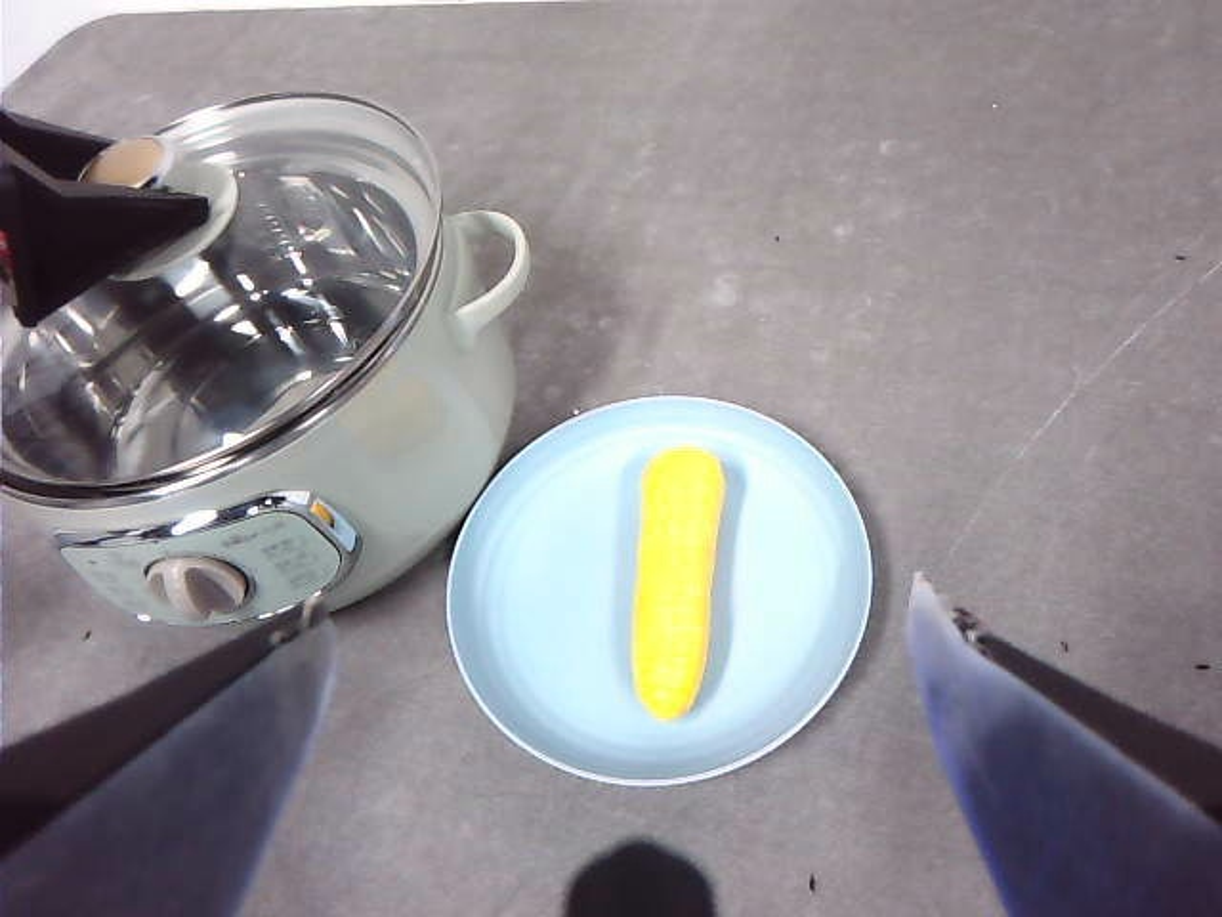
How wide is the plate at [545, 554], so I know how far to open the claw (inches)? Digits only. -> 7.7
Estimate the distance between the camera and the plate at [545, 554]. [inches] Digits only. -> 17.3
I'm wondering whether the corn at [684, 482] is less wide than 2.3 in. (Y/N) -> Y
